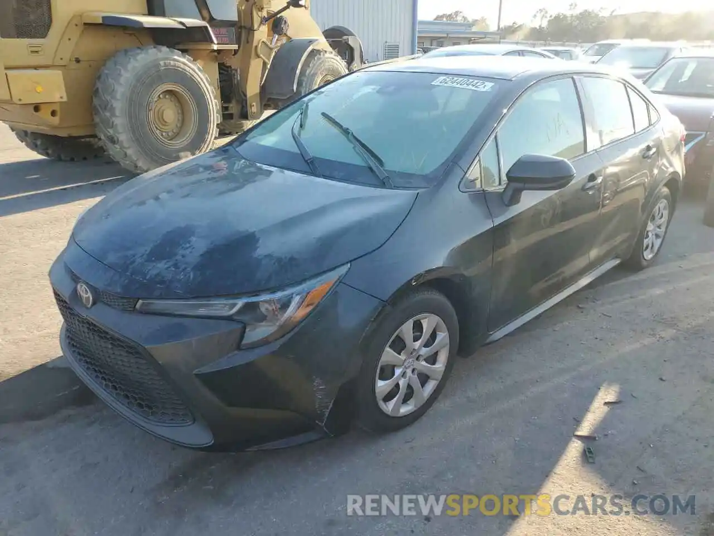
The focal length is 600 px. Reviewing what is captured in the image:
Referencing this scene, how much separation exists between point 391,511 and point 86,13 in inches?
246

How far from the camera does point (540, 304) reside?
3.55 m

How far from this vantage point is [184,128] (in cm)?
743

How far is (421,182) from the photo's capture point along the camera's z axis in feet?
9.43

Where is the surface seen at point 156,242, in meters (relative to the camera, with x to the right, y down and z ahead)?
(-0.84, -0.11, 2.52)

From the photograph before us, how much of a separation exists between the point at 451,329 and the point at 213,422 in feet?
3.94

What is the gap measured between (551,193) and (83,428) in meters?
2.67

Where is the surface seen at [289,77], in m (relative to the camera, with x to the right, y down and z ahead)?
(-0.93, -2.62, 8.33)

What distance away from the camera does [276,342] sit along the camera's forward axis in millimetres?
2266

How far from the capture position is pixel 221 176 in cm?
316

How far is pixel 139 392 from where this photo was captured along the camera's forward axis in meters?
2.44

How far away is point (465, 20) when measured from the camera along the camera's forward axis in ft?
245

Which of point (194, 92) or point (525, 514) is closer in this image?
point (525, 514)

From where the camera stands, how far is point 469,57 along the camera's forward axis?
4000 millimetres

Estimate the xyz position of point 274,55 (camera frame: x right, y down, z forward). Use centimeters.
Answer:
(-118, -304, 866)

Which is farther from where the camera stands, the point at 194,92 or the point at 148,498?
the point at 194,92

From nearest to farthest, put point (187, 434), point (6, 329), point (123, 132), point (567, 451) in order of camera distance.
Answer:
1. point (187, 434)
2. point (567, 451)
3. point (6, 329)
4. point (123, 132)

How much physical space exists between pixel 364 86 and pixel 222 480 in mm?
2376

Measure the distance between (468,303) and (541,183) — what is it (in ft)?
2.25

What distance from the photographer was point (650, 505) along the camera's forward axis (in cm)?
251

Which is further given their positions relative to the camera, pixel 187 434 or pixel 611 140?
pixel 611 140

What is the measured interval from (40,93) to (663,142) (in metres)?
5.71

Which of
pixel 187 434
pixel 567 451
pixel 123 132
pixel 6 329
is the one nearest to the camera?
pixel 187 434
